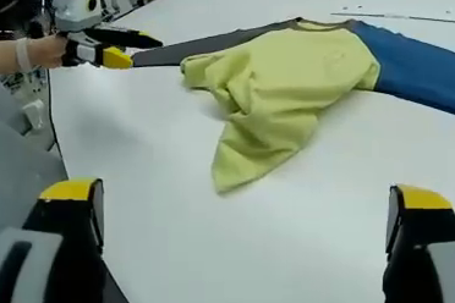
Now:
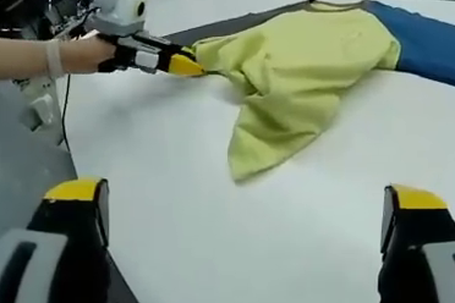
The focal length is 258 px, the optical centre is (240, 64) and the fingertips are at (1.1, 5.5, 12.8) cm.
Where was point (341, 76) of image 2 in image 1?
[322, 96]
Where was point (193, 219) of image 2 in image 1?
[180, 227]
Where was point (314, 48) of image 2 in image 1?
[298, 67]
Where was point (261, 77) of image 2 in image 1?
[244, 96]
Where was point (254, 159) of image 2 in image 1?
[235, 173]
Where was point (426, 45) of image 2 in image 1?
[406, 66]
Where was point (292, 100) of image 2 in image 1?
[272, 120]
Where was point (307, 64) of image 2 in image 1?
[289, 84]
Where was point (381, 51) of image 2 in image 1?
[360, 72]
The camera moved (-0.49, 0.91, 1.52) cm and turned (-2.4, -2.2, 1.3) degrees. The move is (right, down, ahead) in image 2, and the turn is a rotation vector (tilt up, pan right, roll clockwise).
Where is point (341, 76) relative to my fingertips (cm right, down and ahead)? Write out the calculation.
Match in image 1: (322, 96)
Lens distortion: small
Without the rotation = (322, 96) rotated by (2.4, 2.2, -1.3) degrees = (333, 83)
Parallax in x = 333 − 341 = -8 px, too small to triangulate
Depth by eye ≈ 23.1 cm
Right of the camera ≈ 9.5 cm
Down from the camera ≈ 1.1 cm
From the fingertips = (right, down, depth) − fingertips = (9.5, 1.1, 23.1) − (1.1, 5.5, 12.8) = (8.4, -4.4, 10.3) cm
Between the fingers? no
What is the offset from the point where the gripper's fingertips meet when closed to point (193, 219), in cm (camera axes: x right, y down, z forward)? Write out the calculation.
Match in image 1: (180, 227)
Lens distortion: too large to triangulate
Depth by eye ≈ 17.8 cm
Right of the camera ≈ -3.8 cm
Down from the camera ≈ 12.4 cm
From the fingertips = (right, down, depth) − fingertips = (-3.8, 12.4, 17.8) − (1.1, 5.5, 12.8) = (-4.9, 6.9, 5.0) cm
Between the fingers? no
